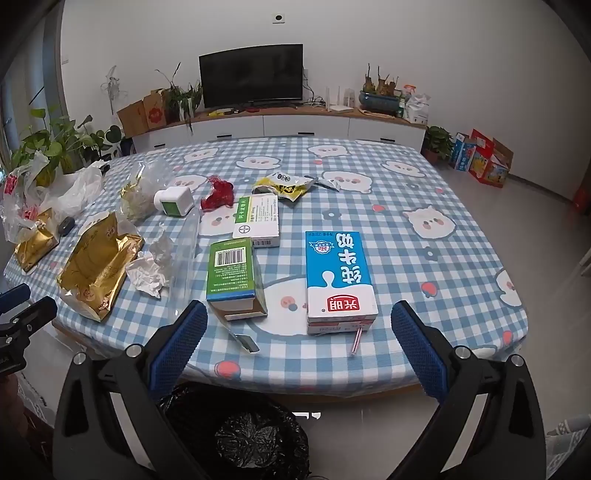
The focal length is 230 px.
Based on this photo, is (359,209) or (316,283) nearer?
(316,283)

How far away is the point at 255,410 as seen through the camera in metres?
0.40

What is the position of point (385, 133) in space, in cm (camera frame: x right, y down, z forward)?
(58.0, -73.4, 137.0)

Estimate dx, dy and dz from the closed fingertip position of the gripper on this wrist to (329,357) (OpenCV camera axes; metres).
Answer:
(0.026, 0.076, 0.069)

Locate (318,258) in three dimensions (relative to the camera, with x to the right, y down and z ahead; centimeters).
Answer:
(1.7, 1.8, 23.4)

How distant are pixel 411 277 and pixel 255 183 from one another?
0.30 metres

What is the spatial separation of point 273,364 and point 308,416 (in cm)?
46.4

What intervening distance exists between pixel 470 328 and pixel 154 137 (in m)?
1.98

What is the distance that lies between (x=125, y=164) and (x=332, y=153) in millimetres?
662

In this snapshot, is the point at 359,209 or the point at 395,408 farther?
the point at 395,408

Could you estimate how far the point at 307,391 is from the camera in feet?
0.63

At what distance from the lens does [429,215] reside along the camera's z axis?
14.16 inches

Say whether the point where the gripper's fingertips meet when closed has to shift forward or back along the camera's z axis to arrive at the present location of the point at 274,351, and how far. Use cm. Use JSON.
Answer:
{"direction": "forward", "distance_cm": 7.3}

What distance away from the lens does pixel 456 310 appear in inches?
8.89

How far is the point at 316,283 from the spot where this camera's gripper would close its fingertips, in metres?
0.09

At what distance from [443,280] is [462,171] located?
6.466 feet

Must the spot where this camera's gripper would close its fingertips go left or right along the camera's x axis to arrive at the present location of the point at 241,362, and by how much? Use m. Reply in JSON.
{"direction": "left", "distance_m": 0.059}

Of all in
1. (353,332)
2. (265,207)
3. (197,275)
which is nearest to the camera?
(353,332)

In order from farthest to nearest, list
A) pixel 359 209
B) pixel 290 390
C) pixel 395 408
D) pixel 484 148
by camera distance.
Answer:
pixel 484 148 > pixel 395 408 > pixel 359 209 > pixel 290 390

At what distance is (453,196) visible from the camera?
0.41 metres

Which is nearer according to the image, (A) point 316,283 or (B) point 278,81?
(A) point 316,283

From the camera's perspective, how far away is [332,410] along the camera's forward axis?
19.54 inches

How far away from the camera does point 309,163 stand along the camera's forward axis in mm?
482

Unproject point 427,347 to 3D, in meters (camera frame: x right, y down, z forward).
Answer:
(0.046, 0.039, 0.068)

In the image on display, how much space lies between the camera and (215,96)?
51.52 inches

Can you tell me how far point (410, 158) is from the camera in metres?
0.54

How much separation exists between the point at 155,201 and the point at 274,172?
24.0 centimetres
